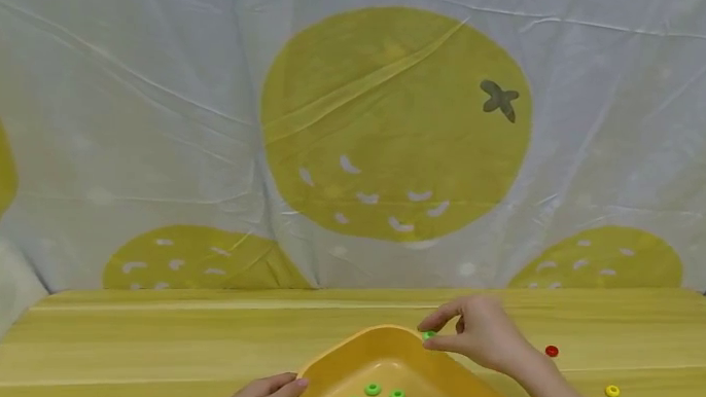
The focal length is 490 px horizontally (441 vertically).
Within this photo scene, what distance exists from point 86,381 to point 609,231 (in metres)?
0.705

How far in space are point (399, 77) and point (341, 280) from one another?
13.50 inches

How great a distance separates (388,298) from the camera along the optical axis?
0.715 m

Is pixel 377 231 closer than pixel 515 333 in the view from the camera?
No

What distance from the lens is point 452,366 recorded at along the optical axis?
0.537 metres

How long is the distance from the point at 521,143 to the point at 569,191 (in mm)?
112

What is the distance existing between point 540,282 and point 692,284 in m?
0.256

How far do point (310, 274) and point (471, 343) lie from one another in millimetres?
345

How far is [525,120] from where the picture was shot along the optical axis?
0.583 m

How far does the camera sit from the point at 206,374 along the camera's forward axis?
24.27 inches

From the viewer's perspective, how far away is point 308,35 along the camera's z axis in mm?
535

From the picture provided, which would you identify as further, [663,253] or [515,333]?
[663,253]

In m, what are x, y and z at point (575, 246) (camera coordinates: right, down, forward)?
(0.334, 0.077, 0.683)

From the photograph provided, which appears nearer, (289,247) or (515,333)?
(515,333)

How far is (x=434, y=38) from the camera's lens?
53.3cm

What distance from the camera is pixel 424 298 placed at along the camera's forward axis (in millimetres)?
706

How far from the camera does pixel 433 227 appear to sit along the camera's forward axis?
0.673m

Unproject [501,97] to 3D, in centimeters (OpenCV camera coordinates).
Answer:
(17.3, -13.2, 56.8)

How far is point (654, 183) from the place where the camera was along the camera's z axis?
61.3cm

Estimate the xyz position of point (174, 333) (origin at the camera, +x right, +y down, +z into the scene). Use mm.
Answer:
(-234, 201, 688)

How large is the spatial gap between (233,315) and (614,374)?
21.01 inches
